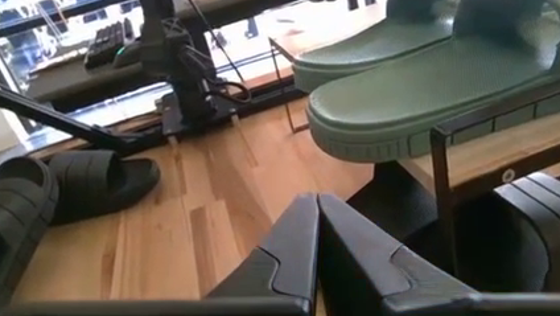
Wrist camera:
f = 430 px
Determine the distance from point (489,85) to the shelf near (535,130). No need to be exact. Tell me briefly. Somewhere around 4 cm.
Estimate the distance from the camera to point (45,23). No need to be exact. Tell me briefly. Around 313 cm.
Quick one: depth of the shelf near (535,130)? No need to be exact. Tell me briefly. Maybe 24 cm.
Find the distance between point (93,81) and the camera. No need to be exact. Tell me briefly. 94 cm from the camera.
What's the difference between how far point (256,176) is and how far point (31,243) is from the camera? No need to be exact. Tell me briefly. About 9 cm further away.
Compare point (279,15) with point (489,85): which one is closer to the camera? Tell me briefly. Closer: point (489,85)
What's the range from the camera to point (159,217)? No need to be exact. Tell me briefly. 52 cm.
